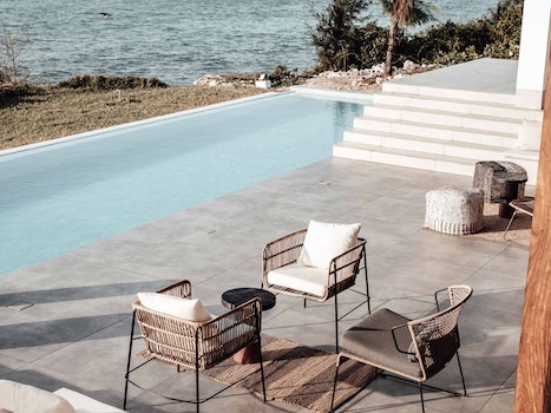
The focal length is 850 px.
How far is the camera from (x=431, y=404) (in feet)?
17.6

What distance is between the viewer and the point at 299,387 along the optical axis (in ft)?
18.2

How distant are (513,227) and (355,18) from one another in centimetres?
2053

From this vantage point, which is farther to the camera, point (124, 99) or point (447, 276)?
point (124, 99)

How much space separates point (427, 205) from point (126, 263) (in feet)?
10.7

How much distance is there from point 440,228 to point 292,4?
189ft

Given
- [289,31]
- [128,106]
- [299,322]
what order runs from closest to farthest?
[299,322], [128,106], [289,31]

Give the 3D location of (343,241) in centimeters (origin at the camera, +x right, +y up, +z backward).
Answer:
(51, -26, -628)

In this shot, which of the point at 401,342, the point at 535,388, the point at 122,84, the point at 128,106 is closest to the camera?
the point at 535,388

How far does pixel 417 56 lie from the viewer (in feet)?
88.5

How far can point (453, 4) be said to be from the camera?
64.1 metres

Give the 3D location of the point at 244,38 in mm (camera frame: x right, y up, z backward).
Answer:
(-1867, 10216, -51501)

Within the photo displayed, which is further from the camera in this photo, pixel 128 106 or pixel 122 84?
pixel 122 84

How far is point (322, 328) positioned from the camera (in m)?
6.51

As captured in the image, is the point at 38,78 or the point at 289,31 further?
the point at 289,31

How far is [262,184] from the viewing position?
431 inches

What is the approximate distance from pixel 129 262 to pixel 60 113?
51.1 ft

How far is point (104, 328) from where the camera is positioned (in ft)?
21.3

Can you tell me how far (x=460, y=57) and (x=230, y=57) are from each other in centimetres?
2212

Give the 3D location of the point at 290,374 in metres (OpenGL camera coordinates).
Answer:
(0.10, -1.13, -5.72)

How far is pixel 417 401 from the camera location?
17.7 feet

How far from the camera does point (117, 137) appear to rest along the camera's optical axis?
15784mm

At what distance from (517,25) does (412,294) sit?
63.1 feet
